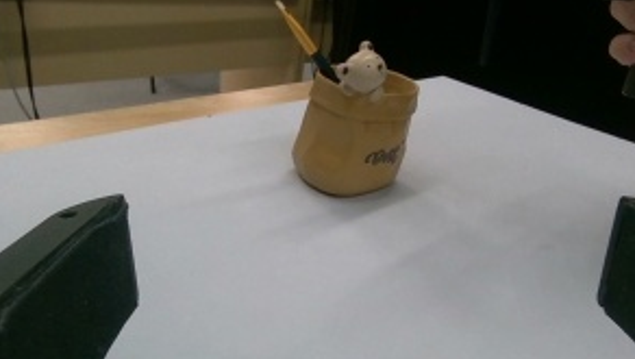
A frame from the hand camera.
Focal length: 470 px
The additional distance from the camera to pixel x=623, y=151, beyond the yellow-ended pen at x=296, y=31, is seven inches.
The estimated depth of the tan pouch-shaped pen holder at x=355, y=142 from the camera is thirteen inches.
Of the two, pixel x=629, y=5 and pixel x=266, y=353, the farther is pixel x=629, y=5.
Between pixel x=568, y=227 and pixel x=209, y=355, the one lying at greater depth is pixel x=568, y=227.
